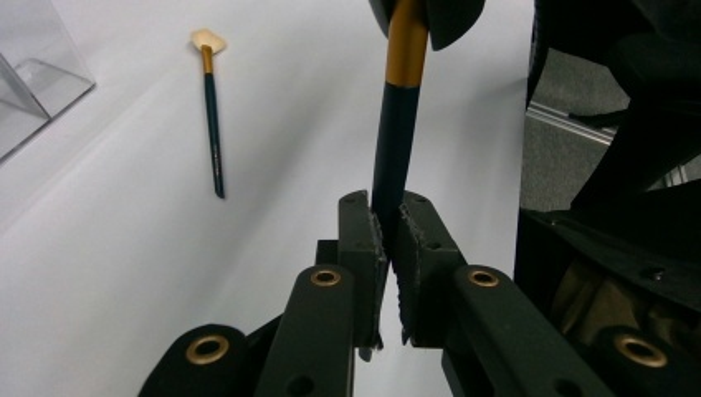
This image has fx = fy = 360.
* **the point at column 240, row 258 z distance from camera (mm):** 206
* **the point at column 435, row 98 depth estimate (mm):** 300
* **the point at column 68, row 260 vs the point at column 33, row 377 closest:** point at column 33, row 377
